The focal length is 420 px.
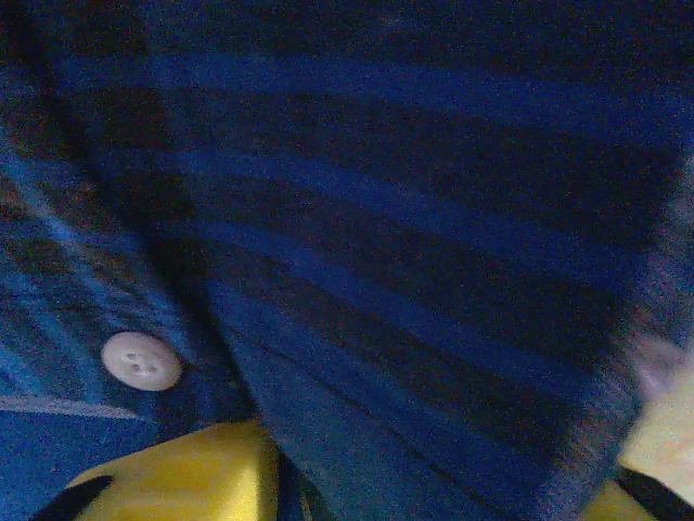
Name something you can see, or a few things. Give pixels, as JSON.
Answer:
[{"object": "white button", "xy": [142, 361]}]

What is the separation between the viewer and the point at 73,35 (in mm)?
86

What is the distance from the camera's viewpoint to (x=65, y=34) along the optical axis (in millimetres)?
86

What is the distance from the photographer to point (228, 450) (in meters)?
0.070

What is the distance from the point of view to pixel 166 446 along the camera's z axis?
0.237 feet

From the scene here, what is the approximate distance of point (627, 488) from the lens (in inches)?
2.27
